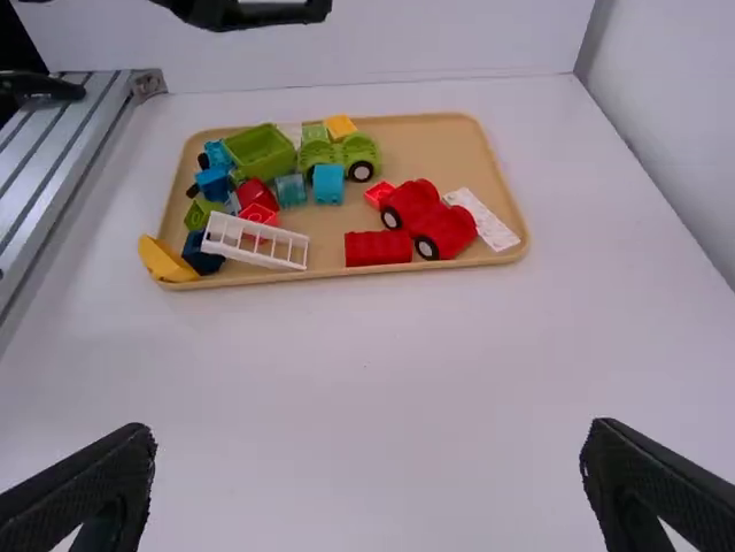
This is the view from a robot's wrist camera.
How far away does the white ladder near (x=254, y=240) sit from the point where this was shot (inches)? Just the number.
17.4

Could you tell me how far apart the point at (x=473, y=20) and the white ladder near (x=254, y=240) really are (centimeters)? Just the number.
46.0

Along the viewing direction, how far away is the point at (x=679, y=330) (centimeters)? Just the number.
39.2

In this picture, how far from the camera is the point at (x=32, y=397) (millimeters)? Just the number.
362

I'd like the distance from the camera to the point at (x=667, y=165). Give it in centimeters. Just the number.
53.2

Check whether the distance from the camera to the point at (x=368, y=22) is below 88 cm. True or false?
True.

